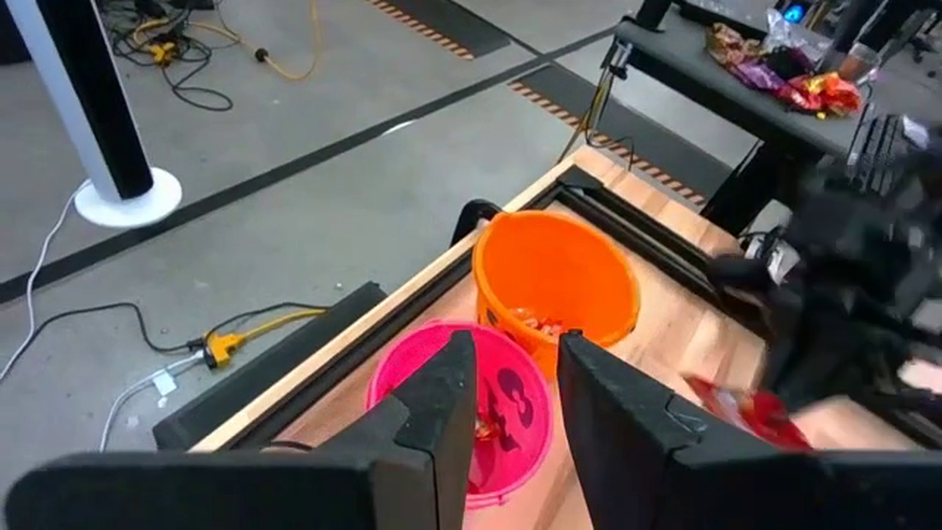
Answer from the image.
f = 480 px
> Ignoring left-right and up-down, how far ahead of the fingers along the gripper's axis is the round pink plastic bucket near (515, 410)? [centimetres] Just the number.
26.7
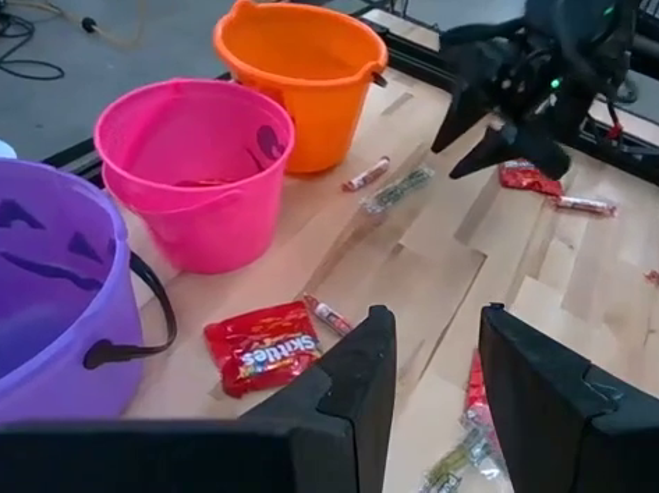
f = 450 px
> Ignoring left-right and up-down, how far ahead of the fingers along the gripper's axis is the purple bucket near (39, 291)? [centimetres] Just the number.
19.9
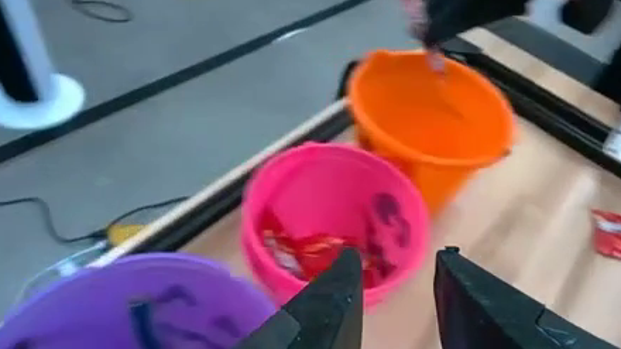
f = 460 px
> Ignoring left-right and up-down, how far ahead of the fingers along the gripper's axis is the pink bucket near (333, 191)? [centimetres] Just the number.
31.0
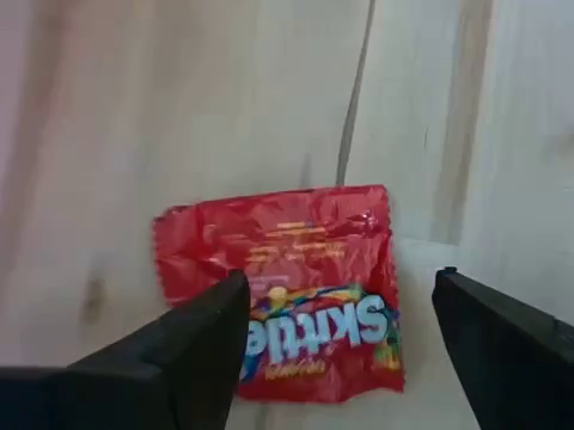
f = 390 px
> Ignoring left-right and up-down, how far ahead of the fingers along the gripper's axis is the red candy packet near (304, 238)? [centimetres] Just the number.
2.9
